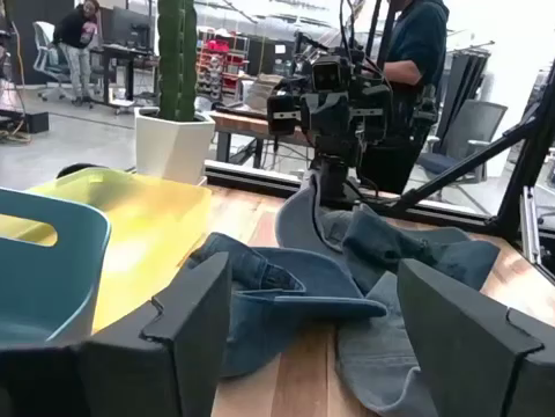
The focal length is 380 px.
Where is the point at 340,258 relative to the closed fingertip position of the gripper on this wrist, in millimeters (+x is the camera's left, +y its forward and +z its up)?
(-74, 417, -51)

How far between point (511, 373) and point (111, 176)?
60.8 cm

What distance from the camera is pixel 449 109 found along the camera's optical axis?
147.55 inches

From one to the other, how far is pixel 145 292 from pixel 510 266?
1.850 feet

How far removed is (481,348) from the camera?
68 mm

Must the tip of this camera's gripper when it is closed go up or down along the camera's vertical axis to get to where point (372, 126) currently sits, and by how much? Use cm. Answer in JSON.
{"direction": "up", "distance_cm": 14.8}

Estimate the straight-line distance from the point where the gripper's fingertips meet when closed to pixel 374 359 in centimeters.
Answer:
25.4

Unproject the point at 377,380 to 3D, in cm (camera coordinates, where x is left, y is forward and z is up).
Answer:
(-8.4, 30.5, -14.3)

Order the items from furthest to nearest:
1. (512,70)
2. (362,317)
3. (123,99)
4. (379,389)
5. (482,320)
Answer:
1. (123,99)
2. (512,70)
3. (362,317)
4. (379,389)
5. (482,320)

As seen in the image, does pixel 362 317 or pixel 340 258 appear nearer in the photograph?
pixel 362 317

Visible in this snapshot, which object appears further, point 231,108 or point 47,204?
point 231,108

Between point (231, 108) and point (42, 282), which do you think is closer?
point (42, 282)

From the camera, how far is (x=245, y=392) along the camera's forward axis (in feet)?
0.995

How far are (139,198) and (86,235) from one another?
301 mm

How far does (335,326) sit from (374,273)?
0.331 ft

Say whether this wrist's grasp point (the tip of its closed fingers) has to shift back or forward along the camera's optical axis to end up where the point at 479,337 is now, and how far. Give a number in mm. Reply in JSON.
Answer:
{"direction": "back", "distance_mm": 40}

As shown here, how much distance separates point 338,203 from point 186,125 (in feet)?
1.100

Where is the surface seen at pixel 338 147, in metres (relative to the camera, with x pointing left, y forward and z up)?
(-0.118, 0.719, 0.117)

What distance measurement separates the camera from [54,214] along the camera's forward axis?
30.7 centimetres

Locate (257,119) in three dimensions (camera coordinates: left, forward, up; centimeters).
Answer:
(10.9, 209.7, 49.2)

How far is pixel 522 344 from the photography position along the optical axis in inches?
2.36

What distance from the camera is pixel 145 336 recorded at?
2.43 inches

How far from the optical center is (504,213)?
0.736 meters

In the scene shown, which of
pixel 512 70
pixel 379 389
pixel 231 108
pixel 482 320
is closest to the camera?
pixel 482 320

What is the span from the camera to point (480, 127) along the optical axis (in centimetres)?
355.8

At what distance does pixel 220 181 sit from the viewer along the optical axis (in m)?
0.824
